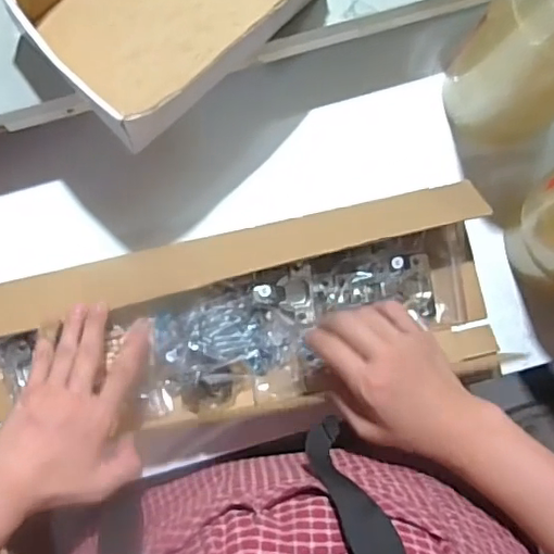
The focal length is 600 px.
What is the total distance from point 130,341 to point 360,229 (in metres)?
0.229

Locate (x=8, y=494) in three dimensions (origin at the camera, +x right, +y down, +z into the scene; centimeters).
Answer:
(-19.5, 15.8, 41.3)

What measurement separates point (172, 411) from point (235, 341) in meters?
0.088

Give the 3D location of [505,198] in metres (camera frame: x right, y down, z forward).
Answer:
(0.227, -0.077, 0.635)

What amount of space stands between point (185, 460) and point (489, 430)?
272mm

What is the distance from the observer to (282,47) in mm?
554

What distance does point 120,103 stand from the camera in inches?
20.58

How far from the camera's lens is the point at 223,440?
1.839ft

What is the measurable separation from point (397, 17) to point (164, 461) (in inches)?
17.93

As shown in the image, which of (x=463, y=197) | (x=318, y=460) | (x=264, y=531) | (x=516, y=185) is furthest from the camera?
(x=516, y=185)

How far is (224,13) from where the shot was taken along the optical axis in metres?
0.537

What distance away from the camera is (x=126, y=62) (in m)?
0.526

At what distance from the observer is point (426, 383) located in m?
0.462

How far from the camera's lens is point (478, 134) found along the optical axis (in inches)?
24.69

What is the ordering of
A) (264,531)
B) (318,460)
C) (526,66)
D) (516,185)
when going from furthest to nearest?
1. (516,185)
2. (526,66)
3. (318,460)
4. (264,531)

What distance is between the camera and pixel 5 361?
541 mm

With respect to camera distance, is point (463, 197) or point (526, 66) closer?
point (526, 66)

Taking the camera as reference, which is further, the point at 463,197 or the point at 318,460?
the point at 463,197

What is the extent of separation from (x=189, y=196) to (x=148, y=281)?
10.4 cm

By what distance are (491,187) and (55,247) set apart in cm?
44.1

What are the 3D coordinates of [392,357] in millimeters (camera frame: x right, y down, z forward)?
(85, 62, 457)

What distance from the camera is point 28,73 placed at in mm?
513
